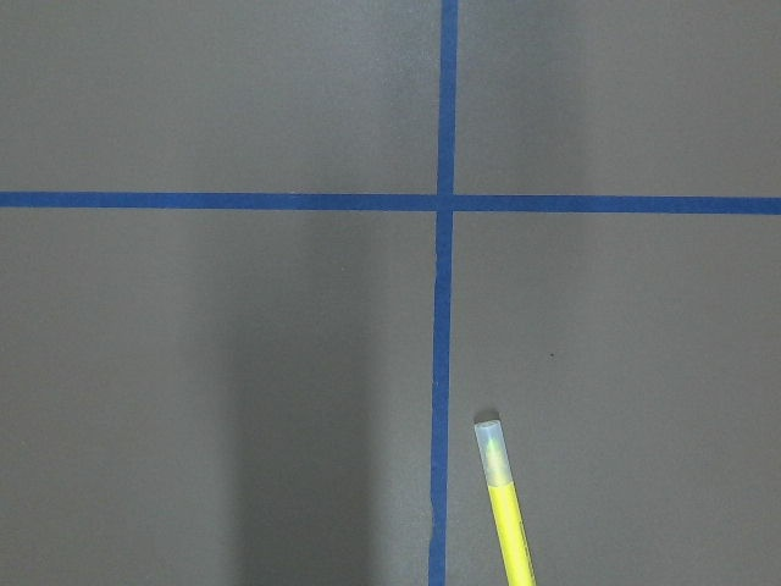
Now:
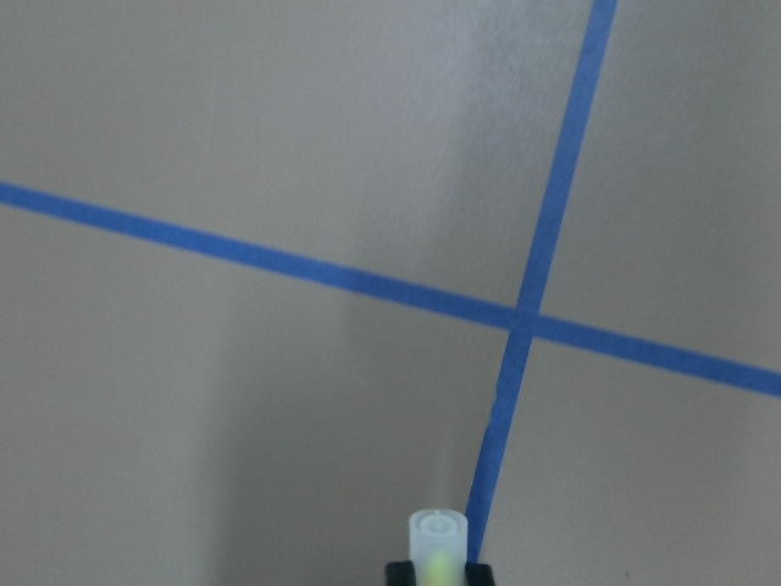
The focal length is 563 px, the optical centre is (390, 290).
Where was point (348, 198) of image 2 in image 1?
[305, 146]
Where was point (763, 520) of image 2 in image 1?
[630, 297]
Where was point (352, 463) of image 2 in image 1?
[349, 327]
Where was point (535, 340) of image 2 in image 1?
[455, 213]
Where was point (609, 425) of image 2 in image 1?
[516, 258]
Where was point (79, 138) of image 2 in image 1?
[103, 146]
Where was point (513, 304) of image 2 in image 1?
[434, 192]
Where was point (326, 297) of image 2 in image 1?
[305, 217]
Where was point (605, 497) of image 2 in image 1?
[525, 307]
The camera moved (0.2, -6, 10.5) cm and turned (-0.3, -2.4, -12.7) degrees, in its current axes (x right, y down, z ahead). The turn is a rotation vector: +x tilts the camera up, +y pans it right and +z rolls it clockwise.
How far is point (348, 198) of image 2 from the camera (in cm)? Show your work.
Match in image 1: (305, 146)
Lens distortion: small
Corrected for the turn = (305, 146) rotated by (0.3, 2.4, 12.7) degrees = (363, 131)
Shift in y = 131 - 198 = -67 px
Pixels from centre = 131 - 290 = -159 px
Depth = (focal length · move down - pixels from centre · move ahead) / shift = (563 · (-6) - (-159) · 10.5) / (-67) = (-3378 - (-1669.5)) / (-67) = -1708.5 / (-67) = 25.5 cm
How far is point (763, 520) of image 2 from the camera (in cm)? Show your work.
Match in image 1: (630, 297)
Lens distortion: small
Corrected for the turn = (630, 297) rotated by (0.3, 2.4, 12.7) degrees = (651, 350)
Shift in y = 350 - 520 = -170 px
Pixels from centre = 350 - 290 = 60 px
Depth = (focal length · move down - pixels from centre · move ahead) / shift = (563 · (-6) - 60 · 10.5) / (-170) = (-3378 - 630) / (-170) = -4008 / (-170) = 23.6 cm
